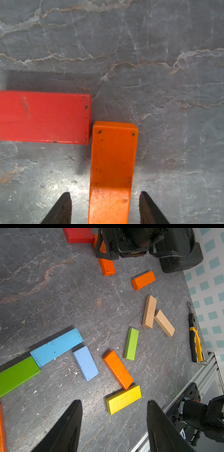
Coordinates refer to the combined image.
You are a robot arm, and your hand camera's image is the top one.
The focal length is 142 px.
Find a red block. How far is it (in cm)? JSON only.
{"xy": [40, 117], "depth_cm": 9.0}
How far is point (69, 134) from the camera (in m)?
0.09
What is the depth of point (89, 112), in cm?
8.8
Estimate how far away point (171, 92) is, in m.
0.10
